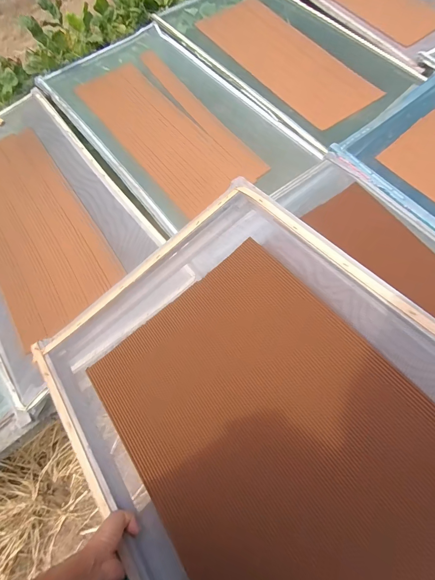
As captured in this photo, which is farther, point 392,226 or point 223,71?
point 223,71

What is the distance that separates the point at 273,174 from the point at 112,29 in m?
1.073

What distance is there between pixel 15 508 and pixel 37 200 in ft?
3.681

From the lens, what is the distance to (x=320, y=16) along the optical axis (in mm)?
1525

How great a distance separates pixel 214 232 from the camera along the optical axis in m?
0.737

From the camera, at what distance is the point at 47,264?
1064mm

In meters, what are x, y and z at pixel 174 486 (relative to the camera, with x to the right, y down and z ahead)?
(-0.075, 0.337, 0.508)

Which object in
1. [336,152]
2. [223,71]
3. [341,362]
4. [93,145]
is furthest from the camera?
[223,71]

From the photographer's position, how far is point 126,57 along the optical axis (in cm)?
136.9

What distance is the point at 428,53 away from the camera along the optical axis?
1.302 m

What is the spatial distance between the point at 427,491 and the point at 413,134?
1.137m

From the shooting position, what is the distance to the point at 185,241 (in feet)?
2.309

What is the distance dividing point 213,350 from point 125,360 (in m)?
0.187

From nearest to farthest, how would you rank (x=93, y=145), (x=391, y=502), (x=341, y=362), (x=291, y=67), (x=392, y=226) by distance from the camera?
(x=391, y=502)
(x=341, y=362)
(x=392, y=226)
(x=93, y=145)
(x=291, y=67)

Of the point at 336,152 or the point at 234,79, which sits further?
the point at 234,79

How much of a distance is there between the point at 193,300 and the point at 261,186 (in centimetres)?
80.8

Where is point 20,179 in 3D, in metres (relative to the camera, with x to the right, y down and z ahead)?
(-0.784, -0.441, 1.176)

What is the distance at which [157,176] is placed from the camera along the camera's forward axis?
1179mm

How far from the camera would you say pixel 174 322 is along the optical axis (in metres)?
0.627

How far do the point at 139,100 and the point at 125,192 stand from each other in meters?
0.534

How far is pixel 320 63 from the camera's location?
1.484 meters

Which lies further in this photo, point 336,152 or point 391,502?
point 336,152

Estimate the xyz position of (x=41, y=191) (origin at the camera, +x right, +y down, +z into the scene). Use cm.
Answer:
(-68.8, -38.6, 115.9)
